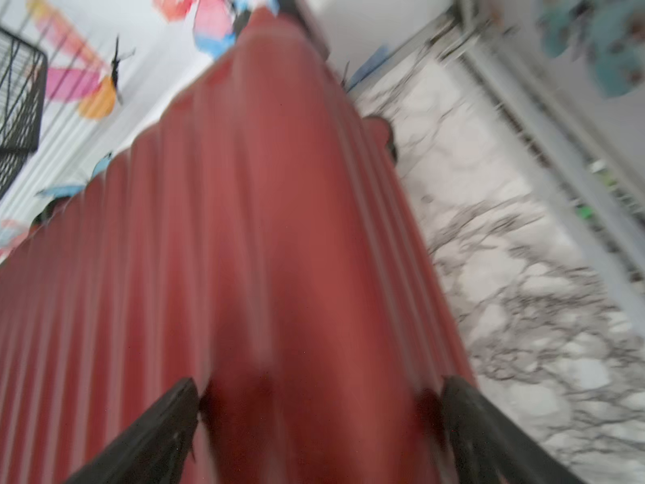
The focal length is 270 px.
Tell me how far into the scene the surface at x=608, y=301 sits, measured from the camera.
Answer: 22.4 cm, roughly.
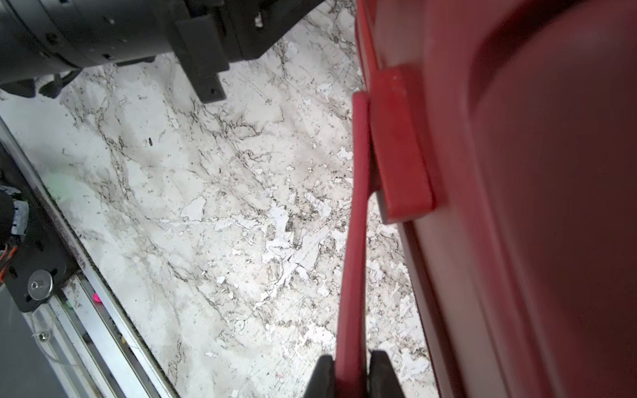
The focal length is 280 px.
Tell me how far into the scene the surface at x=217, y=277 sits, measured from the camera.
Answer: 28.7 cm, roughly.
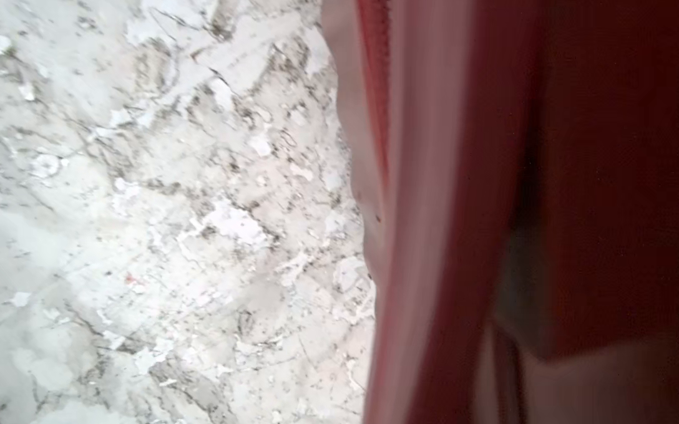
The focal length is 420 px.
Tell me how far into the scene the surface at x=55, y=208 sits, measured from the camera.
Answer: 18.0 cm, roughly.
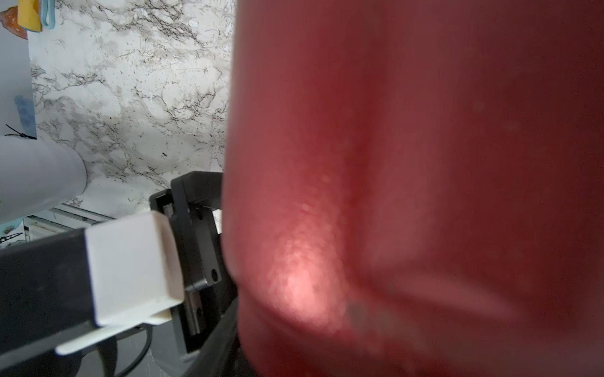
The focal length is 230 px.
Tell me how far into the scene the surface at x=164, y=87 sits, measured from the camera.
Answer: 33.2 cm, roughly.
